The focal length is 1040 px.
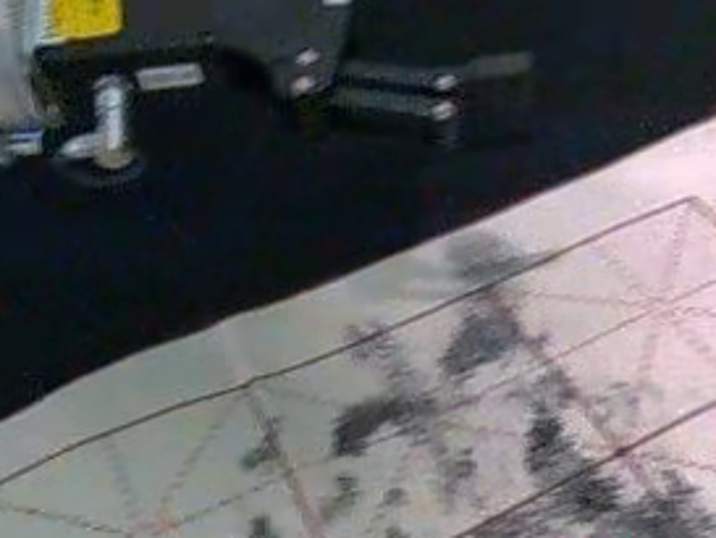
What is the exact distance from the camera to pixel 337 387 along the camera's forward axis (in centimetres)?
38.1

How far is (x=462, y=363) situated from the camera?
14.76 inches

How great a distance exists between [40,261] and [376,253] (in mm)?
146

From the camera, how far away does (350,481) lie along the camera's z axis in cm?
34.5

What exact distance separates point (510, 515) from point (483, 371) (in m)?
0.064

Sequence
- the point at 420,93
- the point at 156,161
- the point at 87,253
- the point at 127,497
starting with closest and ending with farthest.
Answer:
the point at 420,93 < the point at 127,497 < the point at 87,253 < the point at 156,161

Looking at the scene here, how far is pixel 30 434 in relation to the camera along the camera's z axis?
391mm

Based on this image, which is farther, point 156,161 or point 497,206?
point 156,161

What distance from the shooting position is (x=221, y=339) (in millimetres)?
410

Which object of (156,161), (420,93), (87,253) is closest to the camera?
(420,93)

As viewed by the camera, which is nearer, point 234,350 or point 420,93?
point 420,93

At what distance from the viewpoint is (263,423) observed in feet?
1.218

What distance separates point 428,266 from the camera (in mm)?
420

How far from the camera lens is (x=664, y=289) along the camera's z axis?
0.381m

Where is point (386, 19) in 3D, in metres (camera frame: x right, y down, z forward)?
(0.017, -0.140, 0.588)

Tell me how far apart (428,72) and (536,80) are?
0.220 metres

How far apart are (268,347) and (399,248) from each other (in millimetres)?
70

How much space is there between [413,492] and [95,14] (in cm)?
17.8

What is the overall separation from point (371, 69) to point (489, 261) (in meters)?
0.126

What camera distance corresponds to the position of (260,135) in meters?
0.517

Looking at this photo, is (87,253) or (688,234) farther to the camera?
(87,253)

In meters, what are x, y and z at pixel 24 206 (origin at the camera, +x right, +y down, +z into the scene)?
(-0.149, -0.028, 0.503)

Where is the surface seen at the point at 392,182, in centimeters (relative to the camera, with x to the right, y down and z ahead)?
(1.6, -3.9, 47.0)
